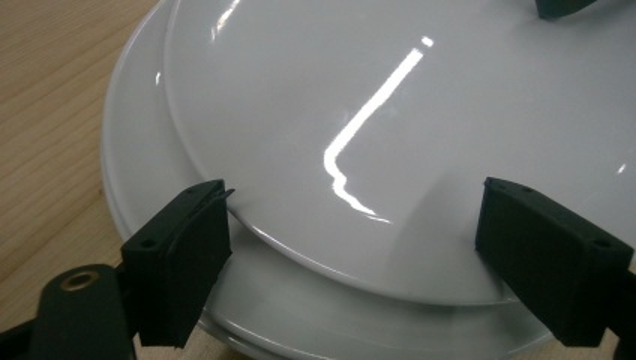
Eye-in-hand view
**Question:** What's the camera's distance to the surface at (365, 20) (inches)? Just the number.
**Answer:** 6.4

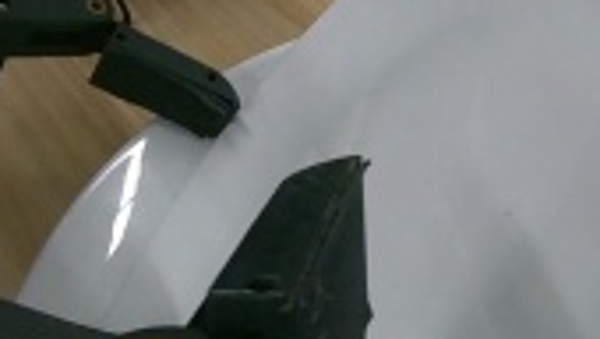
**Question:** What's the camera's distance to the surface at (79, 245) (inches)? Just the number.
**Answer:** 9.6

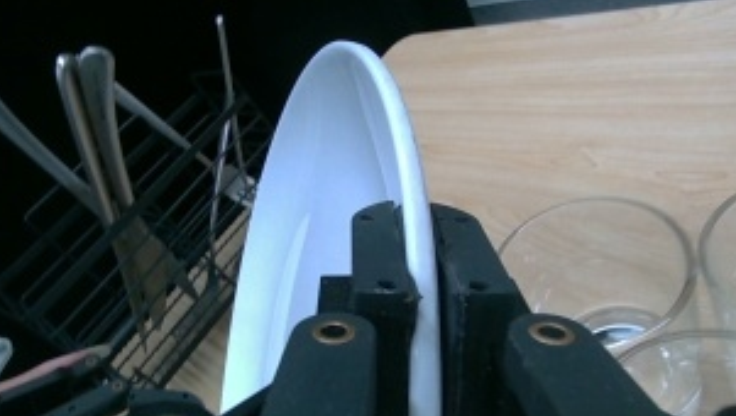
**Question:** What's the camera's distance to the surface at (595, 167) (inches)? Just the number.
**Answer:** 13.7

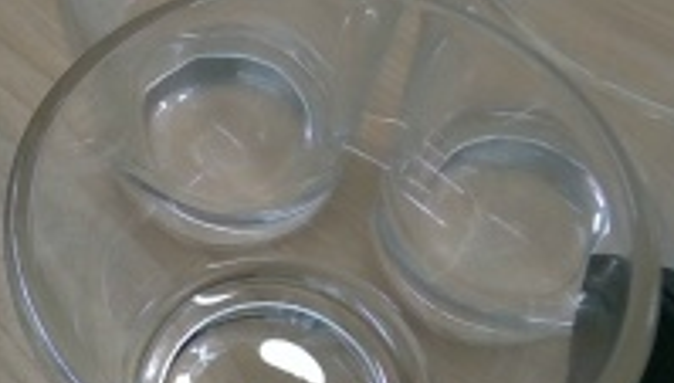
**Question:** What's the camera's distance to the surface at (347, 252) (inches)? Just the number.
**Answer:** 7.0

